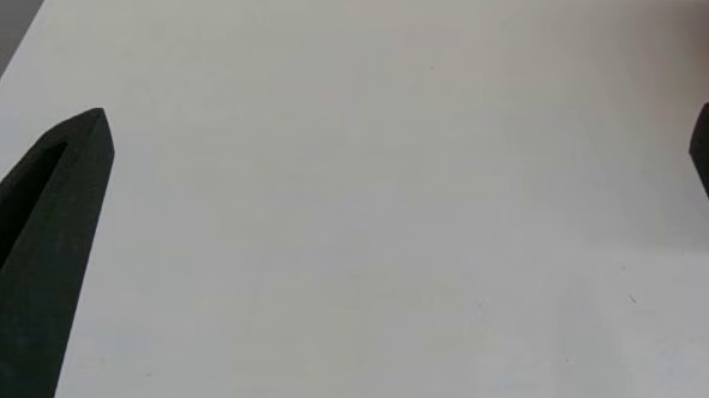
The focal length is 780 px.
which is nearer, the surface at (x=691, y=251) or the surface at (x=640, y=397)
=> the surface at (x=640, y=397)
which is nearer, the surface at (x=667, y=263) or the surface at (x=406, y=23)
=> the surface at (x=667, y=263)
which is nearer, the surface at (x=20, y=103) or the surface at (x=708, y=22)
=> the surface at (x=20, y=103)
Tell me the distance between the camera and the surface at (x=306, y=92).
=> ~16.7in
